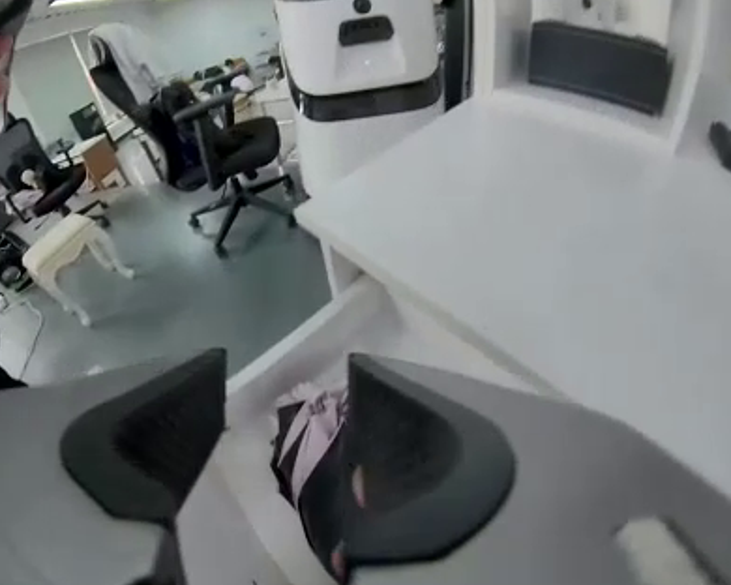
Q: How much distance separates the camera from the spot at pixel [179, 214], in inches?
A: 58.5 in
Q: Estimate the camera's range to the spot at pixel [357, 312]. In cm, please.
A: 33.9 cm
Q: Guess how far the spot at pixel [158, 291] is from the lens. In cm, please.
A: 109.7 cm
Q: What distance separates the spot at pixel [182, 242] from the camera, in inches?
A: 51.6 in
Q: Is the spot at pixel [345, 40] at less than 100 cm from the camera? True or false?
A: True
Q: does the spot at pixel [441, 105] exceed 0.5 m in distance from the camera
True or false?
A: True
